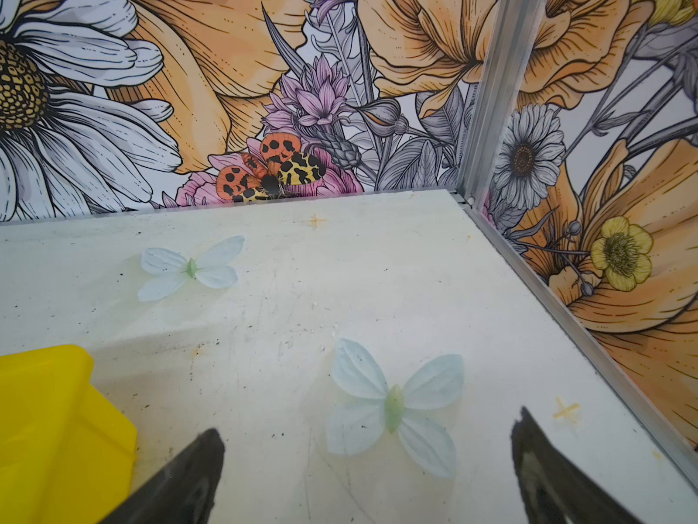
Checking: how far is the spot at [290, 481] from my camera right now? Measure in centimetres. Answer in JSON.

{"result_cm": 17.3}

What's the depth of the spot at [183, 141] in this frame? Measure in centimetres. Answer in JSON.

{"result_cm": 38.9}

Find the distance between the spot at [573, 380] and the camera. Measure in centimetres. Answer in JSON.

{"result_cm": 21.2}

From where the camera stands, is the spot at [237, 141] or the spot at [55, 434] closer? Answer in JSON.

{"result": "spot at [55, 434]"}

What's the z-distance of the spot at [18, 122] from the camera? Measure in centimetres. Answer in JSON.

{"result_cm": 35.3}

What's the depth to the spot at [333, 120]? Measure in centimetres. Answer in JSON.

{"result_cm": 40.2}

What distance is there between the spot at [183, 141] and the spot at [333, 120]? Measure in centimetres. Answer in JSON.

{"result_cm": 18.9}

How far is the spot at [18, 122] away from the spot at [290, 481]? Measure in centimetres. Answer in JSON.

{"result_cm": 45.7}

